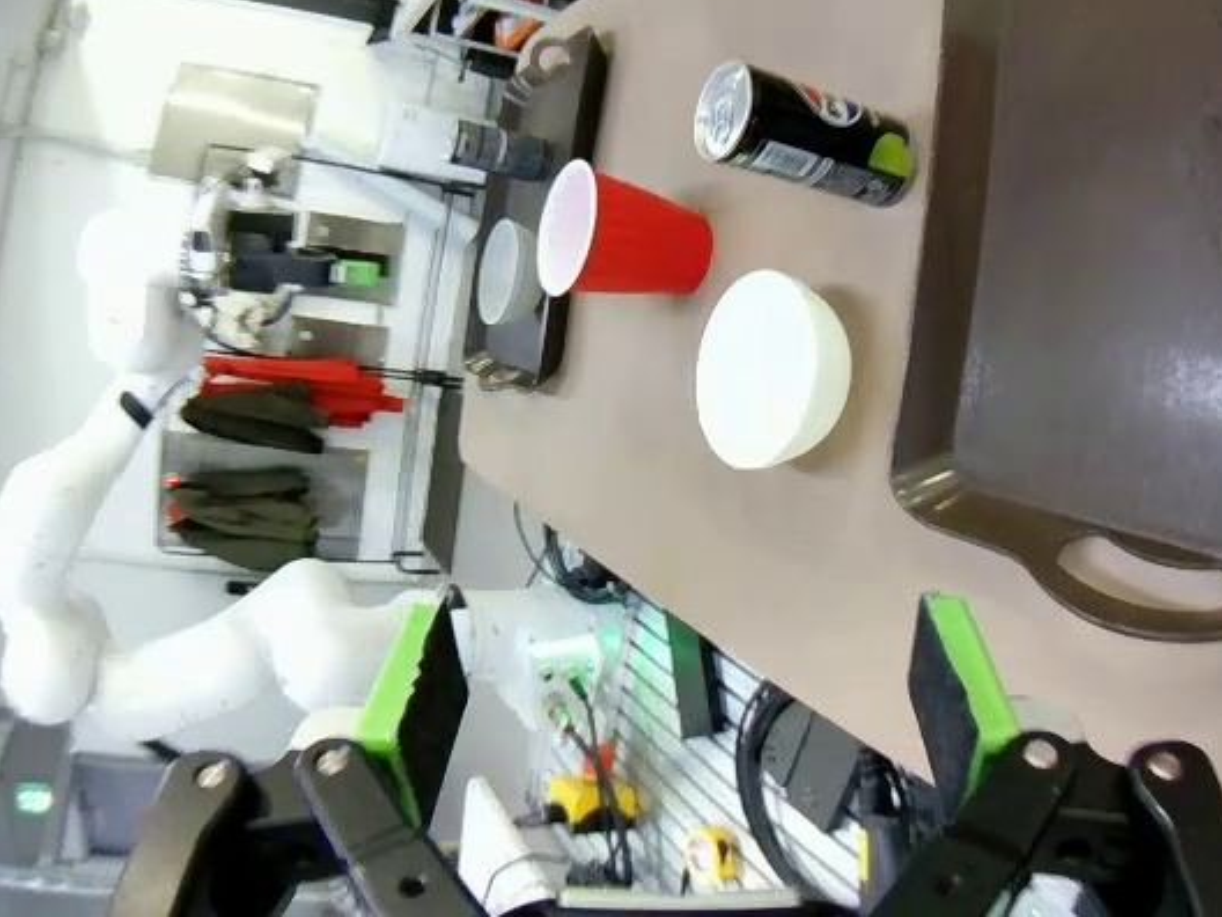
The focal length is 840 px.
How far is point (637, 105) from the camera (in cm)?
75.2
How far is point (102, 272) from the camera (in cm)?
73.1
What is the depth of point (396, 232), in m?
3.867
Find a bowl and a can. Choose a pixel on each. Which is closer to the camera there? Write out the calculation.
Bowl: at (776, 369), depth: about 45.9 cm
Can: at (801, 130), depth: about 40.0 cm
Comparison: 40.0 < 45.9
Answer: can
